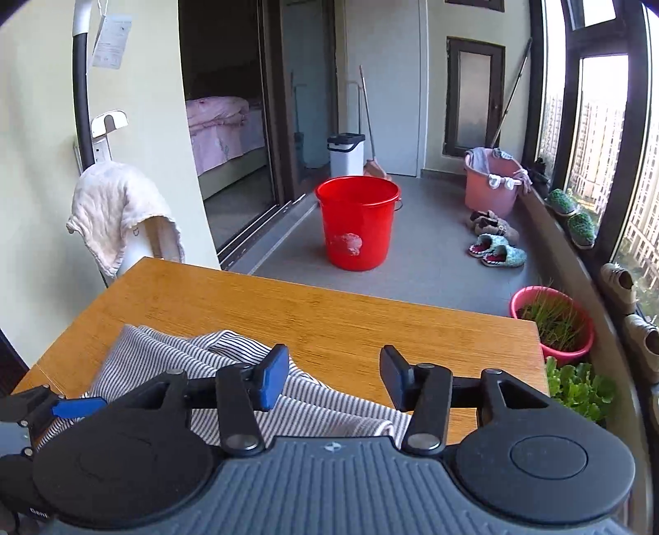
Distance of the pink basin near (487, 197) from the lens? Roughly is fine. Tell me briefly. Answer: 162 centimetres, roughly.
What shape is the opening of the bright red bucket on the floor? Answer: The opening of the bucket is round.
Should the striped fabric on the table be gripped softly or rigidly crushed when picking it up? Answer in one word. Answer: Softly
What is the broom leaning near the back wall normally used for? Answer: It is normally used for sweeping dirt off the floor.
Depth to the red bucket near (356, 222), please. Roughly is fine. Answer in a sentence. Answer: Its depth is about 114 centimetres.
